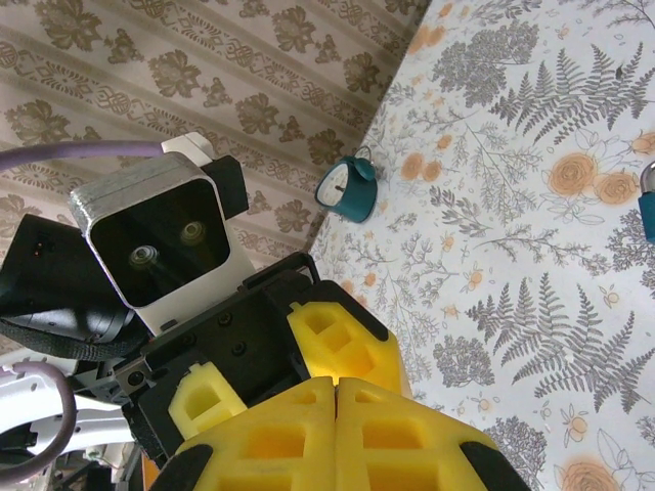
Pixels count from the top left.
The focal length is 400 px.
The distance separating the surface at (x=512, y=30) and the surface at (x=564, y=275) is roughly 0.303 meters.
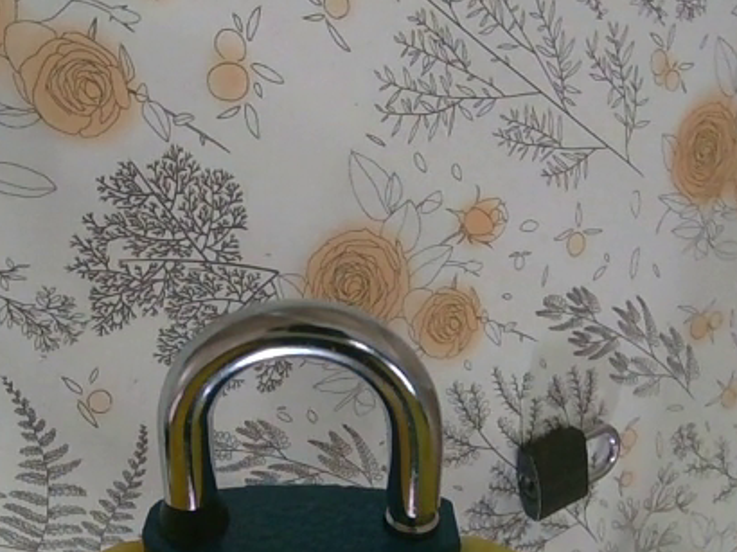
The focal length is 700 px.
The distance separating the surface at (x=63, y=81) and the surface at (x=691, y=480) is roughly 0.328 meters.
